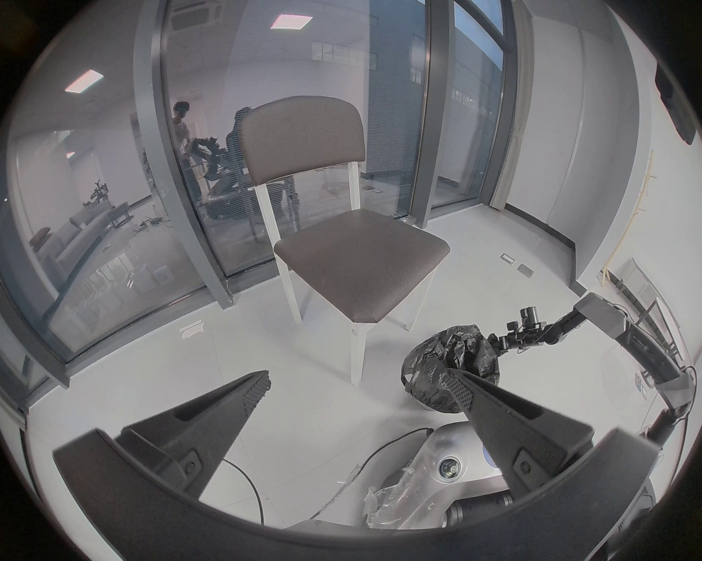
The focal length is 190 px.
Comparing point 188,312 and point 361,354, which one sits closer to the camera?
point 361,354

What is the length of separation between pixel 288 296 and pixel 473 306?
907 mm

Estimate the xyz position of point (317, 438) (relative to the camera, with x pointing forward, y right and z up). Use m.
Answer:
(0.497, -0.105, -0.504)

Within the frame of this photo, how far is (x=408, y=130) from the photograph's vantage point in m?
1.014

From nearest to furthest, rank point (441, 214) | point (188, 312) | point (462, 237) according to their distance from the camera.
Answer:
point (188, 312) → point (462, 237) → point (441, 214)

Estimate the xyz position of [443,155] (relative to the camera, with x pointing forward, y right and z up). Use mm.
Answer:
(1298, 775, 1051)

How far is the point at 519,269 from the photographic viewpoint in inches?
44.30

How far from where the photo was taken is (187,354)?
659mm

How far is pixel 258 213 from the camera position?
864mm

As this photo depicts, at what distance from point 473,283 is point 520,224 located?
171.9 centimetres

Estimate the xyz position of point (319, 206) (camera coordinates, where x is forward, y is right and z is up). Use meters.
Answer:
(1.031, -0.176, 0.431)

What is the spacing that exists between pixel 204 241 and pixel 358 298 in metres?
0.779

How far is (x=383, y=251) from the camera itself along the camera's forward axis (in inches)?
17.88

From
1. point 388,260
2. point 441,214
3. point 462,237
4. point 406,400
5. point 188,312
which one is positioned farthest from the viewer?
point 441,214

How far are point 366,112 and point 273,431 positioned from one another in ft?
4.927

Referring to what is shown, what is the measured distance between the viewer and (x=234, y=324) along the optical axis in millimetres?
795

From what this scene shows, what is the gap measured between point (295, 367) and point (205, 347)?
0.444 meters

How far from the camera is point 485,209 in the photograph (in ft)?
6.472

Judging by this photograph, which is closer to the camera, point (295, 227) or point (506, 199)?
point (295, 227)

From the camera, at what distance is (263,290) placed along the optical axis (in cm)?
95.9

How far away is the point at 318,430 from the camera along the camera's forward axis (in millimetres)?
518

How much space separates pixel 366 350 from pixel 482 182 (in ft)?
8.446

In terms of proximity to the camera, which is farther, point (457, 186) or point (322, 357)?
point (457, 186)
